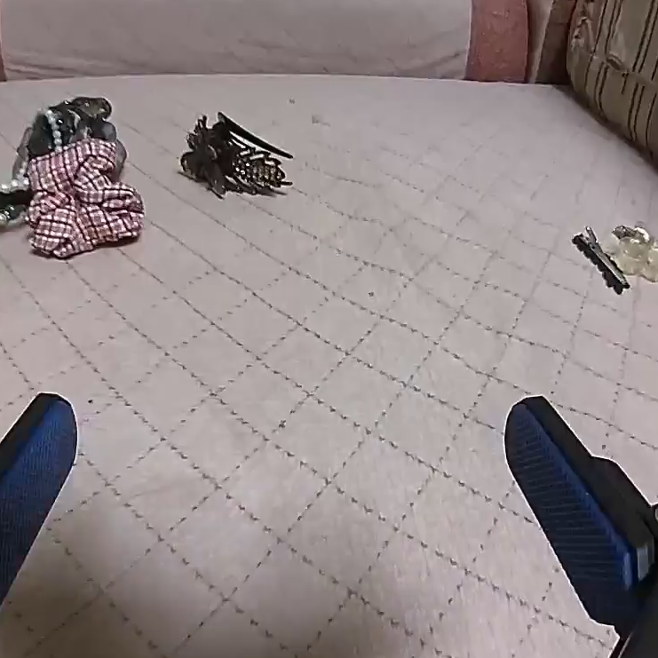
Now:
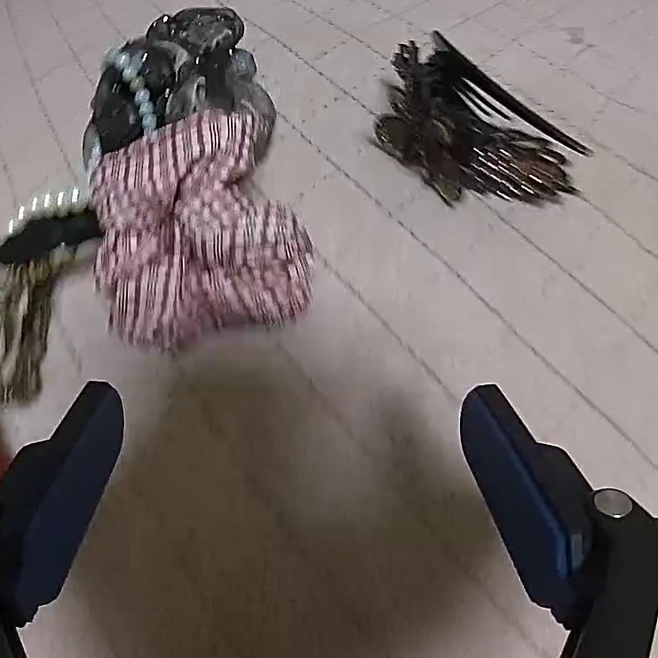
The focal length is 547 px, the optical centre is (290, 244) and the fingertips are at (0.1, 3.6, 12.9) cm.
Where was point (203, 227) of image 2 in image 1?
[88, 190]
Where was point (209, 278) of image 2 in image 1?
[91, 212]
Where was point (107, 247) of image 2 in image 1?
[35, 200]
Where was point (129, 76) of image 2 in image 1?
[51, 121]
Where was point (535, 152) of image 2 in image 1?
[262, 160]
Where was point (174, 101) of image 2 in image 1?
[74, 137]
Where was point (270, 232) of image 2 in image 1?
[122, 193]
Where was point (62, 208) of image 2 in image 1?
[5, 189]
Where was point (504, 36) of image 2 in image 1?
[267, 121]
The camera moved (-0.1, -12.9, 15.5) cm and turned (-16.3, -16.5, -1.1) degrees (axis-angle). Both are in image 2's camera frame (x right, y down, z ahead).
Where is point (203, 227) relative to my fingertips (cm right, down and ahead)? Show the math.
Same point in image 1: (88, 190)
Lens distortion: small
Corrected for the turn = (88, 190) rotated by (16.3, 16.5, 1.1) degrees = (250, 29)
Parallax in y = 29 − 227 = -198 px
Pixels from centre = 29 − 244 = -215 px
Depth = (focal length × move down − pixels from centre × move ahead) / parallax = (547 × (-12.9) − (-215) × 15.5) / (-198) = (-7056.3 − (-3332.5)) / (-198) = -3723.8 / (-198) = 18.8 cm
Right of the camera = (x − centre x) × depth / focal length = (203 − 290) × 18.8 / 547 = -3.0 cm
Down from the camera = (y − centre y) × depth / focal length = (227 − 244) × 18.8 / 547 = -0.6 cm
From the fingertips = (right, down, depth) − fingertips = (-3.0, -0.6, 18.8) − (0.1, 3.6, 12.9) = (-3.1, -4.2, 5.9) cm
Between the fingers? no
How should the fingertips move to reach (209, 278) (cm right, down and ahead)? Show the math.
Same point in image 1: (91, 212)
Lens distortion: small
Corrected for the turn = (91, 212) rotated by (16.3, 16.5, 1.1) degrees = (253, 52)
Parallax in y = 52 − 278 = -226 px
Pixels from centre = 52 − 244 = -192 px
Depth = (focal length × move down − pixels from centre × move ahead) / parallax = (547 × (-12.9) − (-192) × 15.5) / (-226) = (-7056.3 − (-2976)) / (-226) = -4080.3 / (-226) = 18.1 cm
Right of the camera = (x − centre x) × depth / focal length = (209 − 290) × 18.1 / 547 = -2.7 cm
Down from the camera = (y − centre y) × depth / focal length = (278 − 244) × 18.1 / 547 = 1.1 cm
From the fingertips = (right, down, depth) − fingertips = (-2.7, 1.1, 18.1) − (0.1, 3.6, 12.9) = (-2.8, -2.5, 5.2) cm
Between the fingers? no
